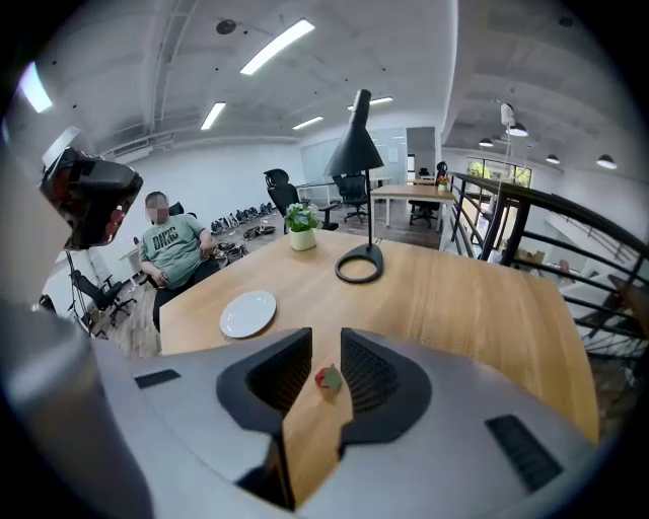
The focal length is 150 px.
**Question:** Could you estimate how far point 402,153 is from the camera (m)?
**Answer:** 3.842

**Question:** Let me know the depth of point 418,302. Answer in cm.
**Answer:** 31.6

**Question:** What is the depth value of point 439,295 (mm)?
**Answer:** 319

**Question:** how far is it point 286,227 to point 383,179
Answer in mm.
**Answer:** 4188

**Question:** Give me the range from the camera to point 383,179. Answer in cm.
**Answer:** 441.6

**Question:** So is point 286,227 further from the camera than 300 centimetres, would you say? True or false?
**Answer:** False

